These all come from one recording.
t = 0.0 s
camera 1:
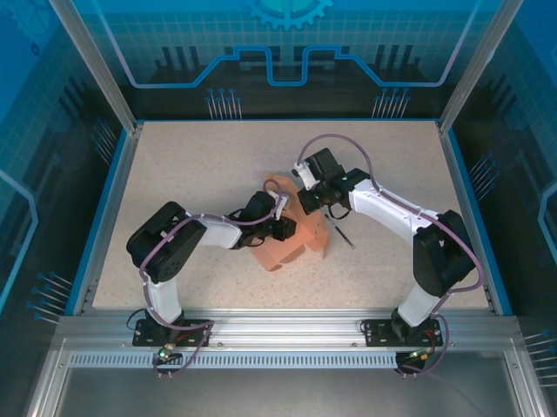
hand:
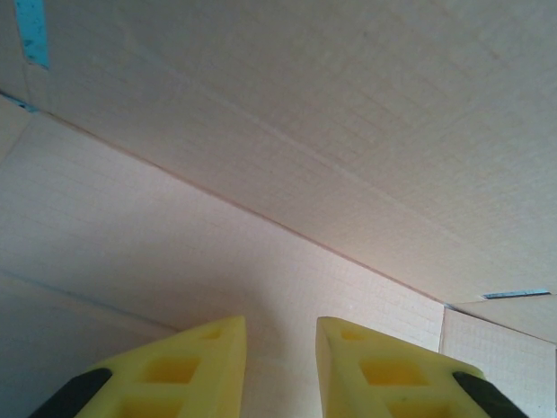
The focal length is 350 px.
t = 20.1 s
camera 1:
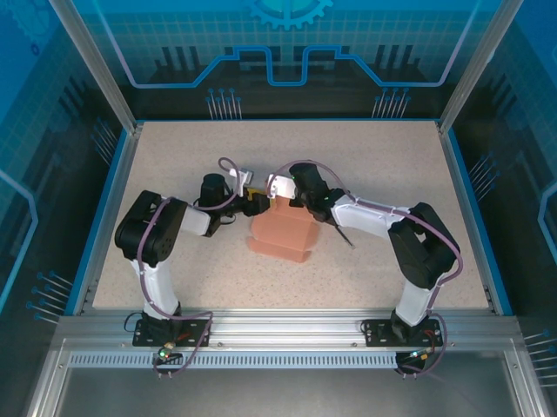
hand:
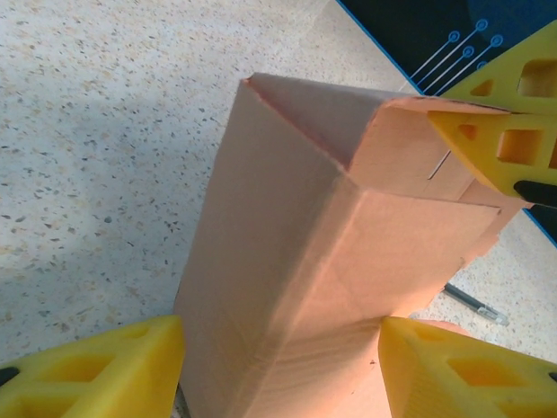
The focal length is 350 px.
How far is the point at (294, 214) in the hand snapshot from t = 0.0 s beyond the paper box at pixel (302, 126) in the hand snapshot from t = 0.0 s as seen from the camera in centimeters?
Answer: 3.3
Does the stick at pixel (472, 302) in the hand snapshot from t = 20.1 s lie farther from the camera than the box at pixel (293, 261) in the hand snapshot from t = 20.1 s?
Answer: yes
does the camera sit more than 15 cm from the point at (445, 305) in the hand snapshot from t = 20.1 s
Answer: yes
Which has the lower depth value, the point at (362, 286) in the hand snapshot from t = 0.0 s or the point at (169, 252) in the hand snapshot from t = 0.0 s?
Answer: point at (169, 252) in the hand snapshot from t = 0.0 s
